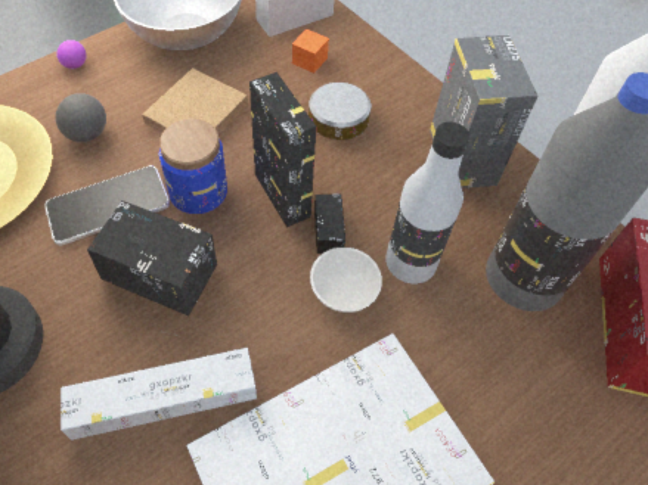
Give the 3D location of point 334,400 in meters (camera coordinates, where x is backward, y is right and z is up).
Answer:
(-0.660, 0.009, -0.158)

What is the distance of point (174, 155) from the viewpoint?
0.694 metres

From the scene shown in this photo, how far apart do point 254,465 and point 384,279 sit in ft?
0.825

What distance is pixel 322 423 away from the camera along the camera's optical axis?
25.50 inches

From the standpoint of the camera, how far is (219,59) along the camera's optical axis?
3.041ft

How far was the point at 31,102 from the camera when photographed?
86.4 cm

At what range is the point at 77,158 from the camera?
32.10 inches

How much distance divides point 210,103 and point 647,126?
1.787 ft

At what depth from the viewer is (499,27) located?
1930 millimetres

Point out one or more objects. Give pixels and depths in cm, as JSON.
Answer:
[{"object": "ball", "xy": [71, 53], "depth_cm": 86.9}, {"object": "can", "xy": [340, 111], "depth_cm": 83.6}, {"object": "box", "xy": [154, 257], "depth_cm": 66.6}]

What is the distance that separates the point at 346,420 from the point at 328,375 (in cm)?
4.8

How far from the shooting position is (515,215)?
0.659 m

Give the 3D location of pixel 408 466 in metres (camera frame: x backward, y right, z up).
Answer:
(-0.633, 0.078, -0.210)

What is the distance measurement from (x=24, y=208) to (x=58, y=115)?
131mm

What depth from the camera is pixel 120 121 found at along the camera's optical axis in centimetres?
85.3
